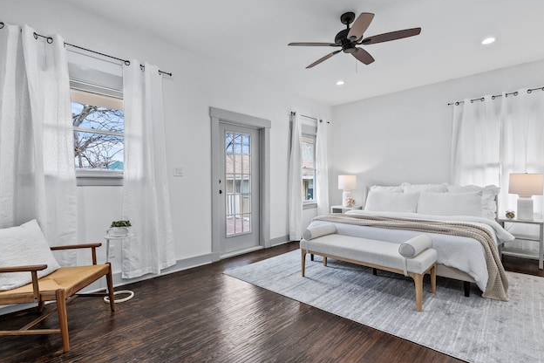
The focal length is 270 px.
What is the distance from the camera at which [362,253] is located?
8.97ft

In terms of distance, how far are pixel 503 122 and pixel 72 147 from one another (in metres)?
5.50

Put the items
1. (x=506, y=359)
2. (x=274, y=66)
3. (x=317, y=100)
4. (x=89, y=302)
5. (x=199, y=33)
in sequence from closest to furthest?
(x=506, y=359), (x=89, y=302), (x=199, y=33), (x=274, y=66), (x=317, y=100)

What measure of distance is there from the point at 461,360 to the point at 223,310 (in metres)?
1.77

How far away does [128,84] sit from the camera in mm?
2959

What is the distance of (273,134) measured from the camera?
15.5ft

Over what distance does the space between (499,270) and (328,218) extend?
1.85 m

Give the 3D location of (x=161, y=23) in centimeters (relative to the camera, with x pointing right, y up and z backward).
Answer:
(-117, 168, -289)

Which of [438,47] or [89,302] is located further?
[438,47]

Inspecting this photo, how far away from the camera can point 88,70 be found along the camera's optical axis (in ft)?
9.02

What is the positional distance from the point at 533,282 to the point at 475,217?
843 mm

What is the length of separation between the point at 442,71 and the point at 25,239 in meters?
5.41

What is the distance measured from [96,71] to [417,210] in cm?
447

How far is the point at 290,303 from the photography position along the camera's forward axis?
8.43ft

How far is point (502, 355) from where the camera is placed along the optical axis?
5.81 feet

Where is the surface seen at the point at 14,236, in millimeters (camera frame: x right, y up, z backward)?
(-1956, -414, -2072)

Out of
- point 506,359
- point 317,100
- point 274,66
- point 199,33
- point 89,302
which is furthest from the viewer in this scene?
point 317,100

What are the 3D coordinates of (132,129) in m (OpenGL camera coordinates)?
(-1.52, 0.56, -2.97)

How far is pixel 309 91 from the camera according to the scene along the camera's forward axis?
5.03 metres

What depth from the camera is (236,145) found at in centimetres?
430

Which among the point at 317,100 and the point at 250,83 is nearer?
the point at 250,83

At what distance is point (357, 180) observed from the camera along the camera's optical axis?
226 inches

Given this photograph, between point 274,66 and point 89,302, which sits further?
point 274,66
